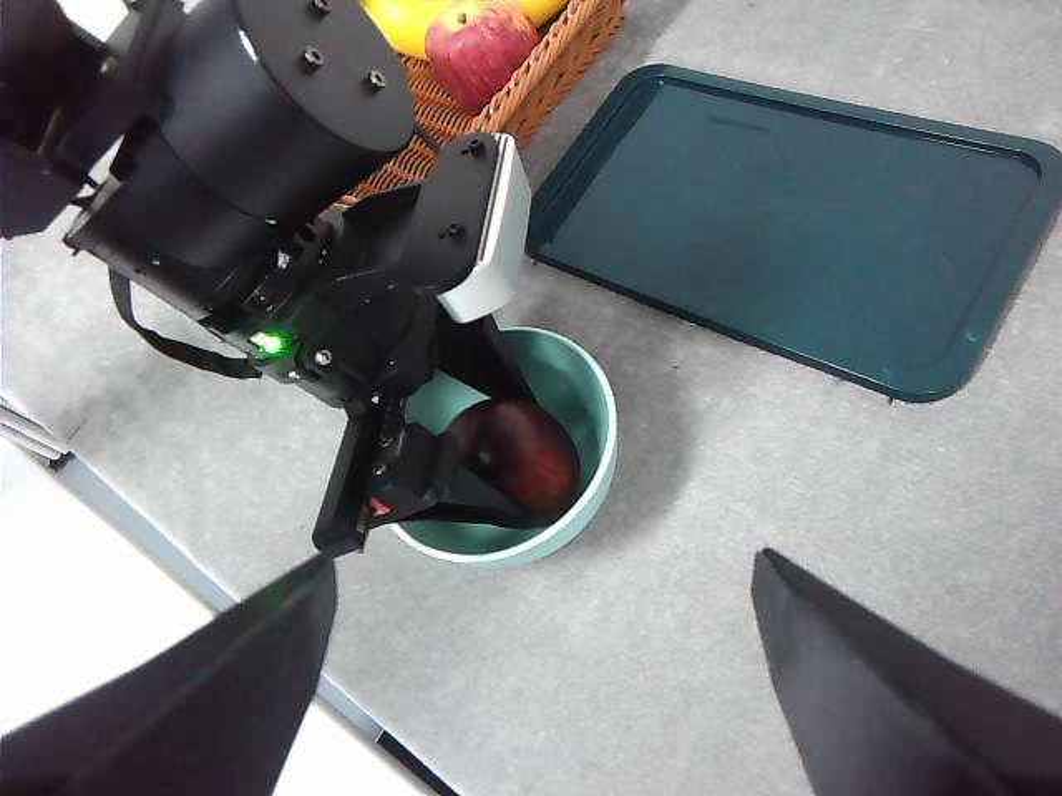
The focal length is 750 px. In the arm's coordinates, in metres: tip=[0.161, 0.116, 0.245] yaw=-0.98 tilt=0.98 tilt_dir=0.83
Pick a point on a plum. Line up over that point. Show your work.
Plum: at (528, 456)
Spot straight below the gripper: (727, 755)
Offset right in the image ≈ -0.063 m
Offset up in the image ≈ 0.112 m
Image right, in the arm's axes = (cos(yaw), sin(yaw)) = (cos(-0.98), sin(-0.98)) = (0.557, -0.830)
Image up, in the arm's axes = (-sin(yaw), cos(yaw)) = (0.830, 0.557)
Move = offset right · image right + offset up · image up = -0.063 · (0.557, -0.830) + 0.112 · (0.830, 0.557) = (0.058, 0.115) m
Target = tip + move = (0.161, 0.116) + (0.058, 0.115) = (0.219, 0.231) m
Distance to move = √(0.058² + 0.115²) = 0.129 m
Lined up to begin with (within 0.02 m)? 0.129 ≥ 0.02, so no
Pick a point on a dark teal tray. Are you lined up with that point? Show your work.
Dark teal tray: at (797, 218)
Spot straight below the gripper: (727, 755)
Offset right in the image ≈ 0.073 m
Offset up in the image ≈ 0.263 m
Image right, in the arm's axes = (cos(yaw), sin(yaw)) = (cos(-0.98), sin(-0.98)) = (0.557, -0.830)
Image up, in the arm's axes = (-sin(yaw), cos(yaw)) = (0.830, 0.557)
Move = offset right · image right + offset up · image up = 0.073 · (0.557, -0.830) + 0.263 · (0.830, 0.557) = (0.259, 0.086) m
Target = tip + move = (0.161, 0.116) + (0.259, 0.086) = (0.420, 0.202) m
Distance to move = √(0.259² + 0.086²) = 0.273 m
Lined up (within 0.02 m)? 0.273 ≥ 0.02, so no
